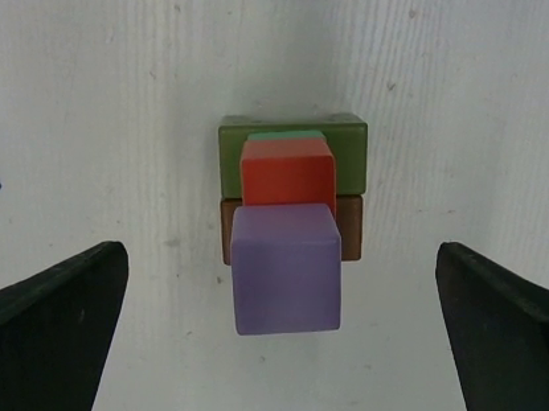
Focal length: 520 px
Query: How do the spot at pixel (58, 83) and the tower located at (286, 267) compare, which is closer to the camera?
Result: the tower located at (286, 267)
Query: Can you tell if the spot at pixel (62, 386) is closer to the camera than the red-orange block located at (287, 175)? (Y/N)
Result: Y
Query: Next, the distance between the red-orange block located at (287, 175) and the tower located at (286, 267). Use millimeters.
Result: approx. 32 millimeters
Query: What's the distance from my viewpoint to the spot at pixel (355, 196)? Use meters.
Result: approx. 0.213 meters
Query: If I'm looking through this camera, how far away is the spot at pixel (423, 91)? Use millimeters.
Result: approx. 228 millimeters
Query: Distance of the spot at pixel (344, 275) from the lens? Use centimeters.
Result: approx. 25.6 centimeters
